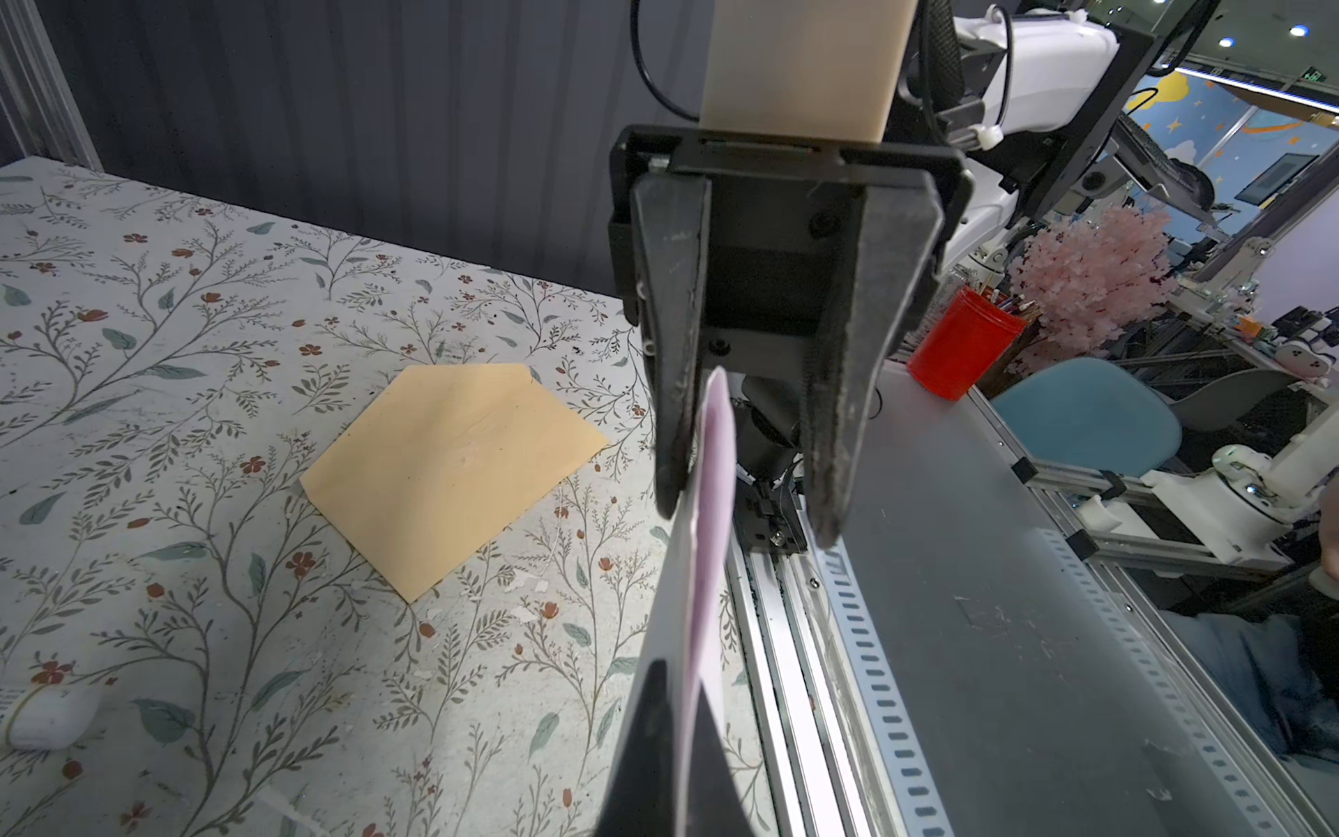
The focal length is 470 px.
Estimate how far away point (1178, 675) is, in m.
0.52
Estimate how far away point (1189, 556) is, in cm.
66.4
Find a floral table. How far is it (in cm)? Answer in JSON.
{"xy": [182, 363], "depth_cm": 38.3}
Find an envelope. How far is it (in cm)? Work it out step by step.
Position in the image: (448, 464)
Edge pixels: (346, 538), (538, 381)
Apparent size = sqrt((538 - 346)^2 + (538 - 381)^2) = 248 px
Physical size: about 21.7 cm
Depth = focal length * physical size / apparent size = 470 * 21.7 / 248 = 41.1 cm
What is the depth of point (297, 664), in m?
0.28
